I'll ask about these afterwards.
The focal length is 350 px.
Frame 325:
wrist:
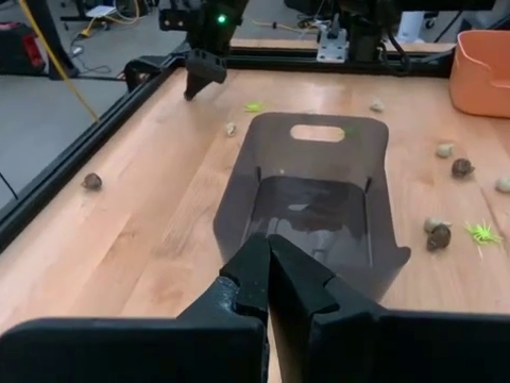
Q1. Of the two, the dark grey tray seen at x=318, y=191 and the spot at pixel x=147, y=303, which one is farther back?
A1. the dark grey tray seen at x=318, y=191

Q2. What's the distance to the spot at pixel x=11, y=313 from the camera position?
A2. about 29.1 cm

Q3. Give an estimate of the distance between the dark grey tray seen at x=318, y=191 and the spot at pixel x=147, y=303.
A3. about 22.1 cm

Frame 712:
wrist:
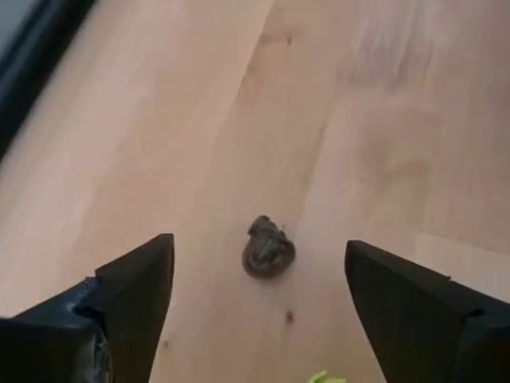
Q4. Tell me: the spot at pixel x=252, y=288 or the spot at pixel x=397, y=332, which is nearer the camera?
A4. the spot at pixel x=397, y=332

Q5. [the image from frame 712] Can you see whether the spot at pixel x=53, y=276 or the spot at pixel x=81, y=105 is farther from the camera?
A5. the spot at pixel x=81, y=105

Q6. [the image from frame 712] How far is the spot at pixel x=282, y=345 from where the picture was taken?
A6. about 13.4 cm

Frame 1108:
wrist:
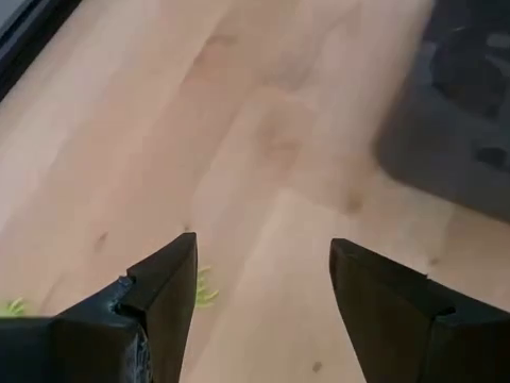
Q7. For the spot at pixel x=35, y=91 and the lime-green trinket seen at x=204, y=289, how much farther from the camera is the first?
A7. about 4.8 cm

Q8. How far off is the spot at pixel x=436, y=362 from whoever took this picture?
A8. about 6.0 cm

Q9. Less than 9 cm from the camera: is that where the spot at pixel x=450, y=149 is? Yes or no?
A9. no

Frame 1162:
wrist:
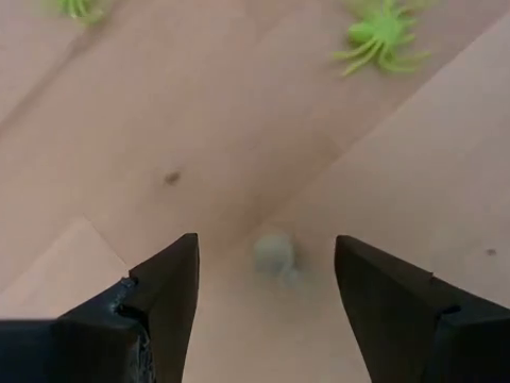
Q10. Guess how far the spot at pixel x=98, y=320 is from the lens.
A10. about 5.5 cm

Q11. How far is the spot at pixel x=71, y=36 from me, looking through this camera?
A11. about 12.1 cm

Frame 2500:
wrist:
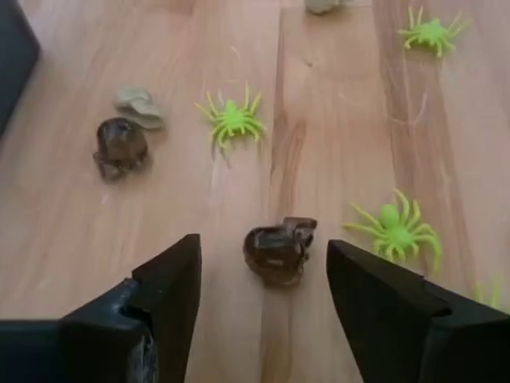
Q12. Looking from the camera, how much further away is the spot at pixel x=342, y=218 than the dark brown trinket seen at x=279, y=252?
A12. about 2.3 cm

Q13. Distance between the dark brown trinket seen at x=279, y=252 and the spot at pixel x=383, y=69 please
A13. about 10.6 cm

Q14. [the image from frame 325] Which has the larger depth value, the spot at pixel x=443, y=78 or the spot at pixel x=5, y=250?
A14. the spot at pixel x=443, y=78

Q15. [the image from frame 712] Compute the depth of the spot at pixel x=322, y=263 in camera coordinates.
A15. about 14.4 cm

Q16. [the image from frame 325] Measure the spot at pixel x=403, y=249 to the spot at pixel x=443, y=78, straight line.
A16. about 51.2 cm

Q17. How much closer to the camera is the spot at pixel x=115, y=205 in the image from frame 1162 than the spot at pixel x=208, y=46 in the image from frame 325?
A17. 37.7 cm

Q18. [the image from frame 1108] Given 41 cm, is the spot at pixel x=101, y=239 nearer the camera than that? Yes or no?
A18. yes

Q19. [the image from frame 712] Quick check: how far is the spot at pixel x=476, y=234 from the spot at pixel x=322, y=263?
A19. about 6.1 cm

